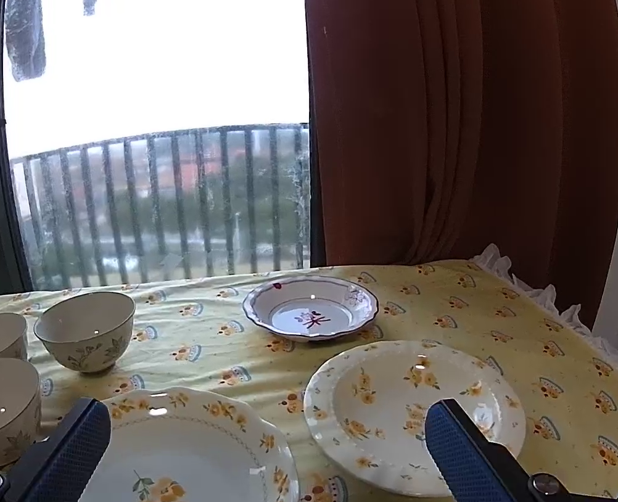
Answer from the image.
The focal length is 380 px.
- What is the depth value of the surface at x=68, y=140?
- The distance from the camera to the surface at x=68, y=140 is 666 millimetres.
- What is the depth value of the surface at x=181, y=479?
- The distance from the camera to the surface at x=181, y=479 is 241 millimetres.
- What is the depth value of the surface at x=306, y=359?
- The distance from the camera to the surface at x=306, y=359 is 409 millimetres.
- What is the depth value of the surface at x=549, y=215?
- The distance from the camera to the surface at x=549, y=215 is 609 millimetres.
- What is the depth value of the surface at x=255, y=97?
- The distance from the camera to the surface at x=255, y=97 is 724 millimetres.
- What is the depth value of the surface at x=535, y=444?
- The distance from the camera to the surface at x=535, y=444 is 272 millimetres.
